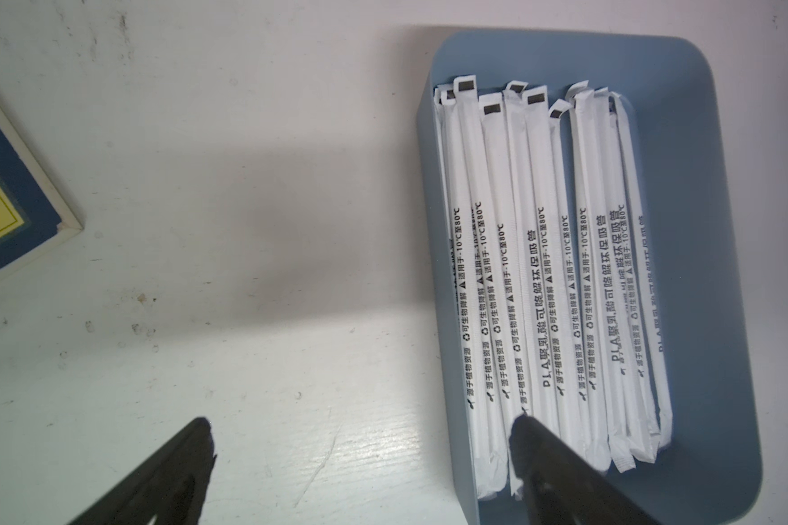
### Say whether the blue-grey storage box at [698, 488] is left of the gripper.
no

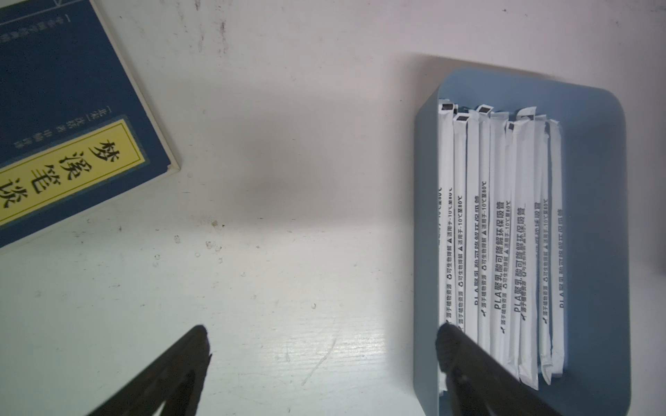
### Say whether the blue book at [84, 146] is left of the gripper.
yes

